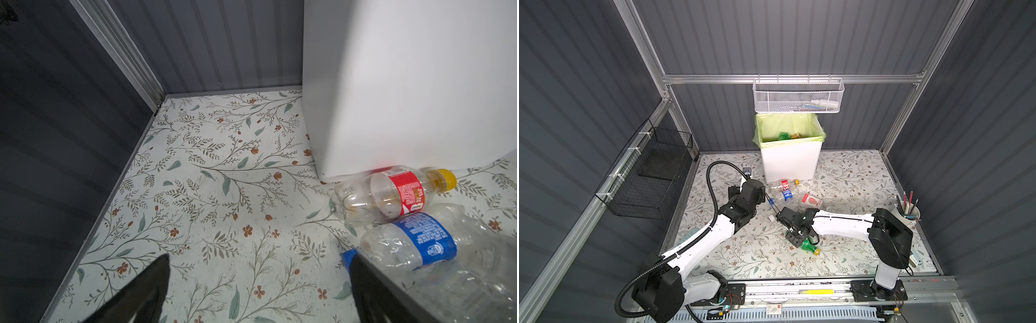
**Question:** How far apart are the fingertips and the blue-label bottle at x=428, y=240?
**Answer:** 22.4 cm

